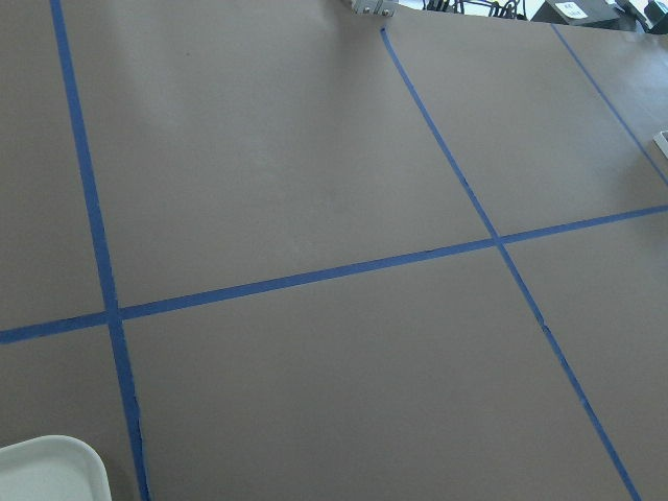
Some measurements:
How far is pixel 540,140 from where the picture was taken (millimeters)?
I'd say 678 mm.
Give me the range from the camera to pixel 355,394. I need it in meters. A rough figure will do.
It's 0.40 m away.
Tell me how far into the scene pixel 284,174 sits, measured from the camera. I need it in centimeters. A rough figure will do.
Depth: 49 cm.
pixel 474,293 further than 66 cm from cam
No.
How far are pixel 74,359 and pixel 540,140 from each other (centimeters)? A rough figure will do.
That's roughly 62 cm.
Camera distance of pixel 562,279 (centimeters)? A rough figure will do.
It's 55 cm away.
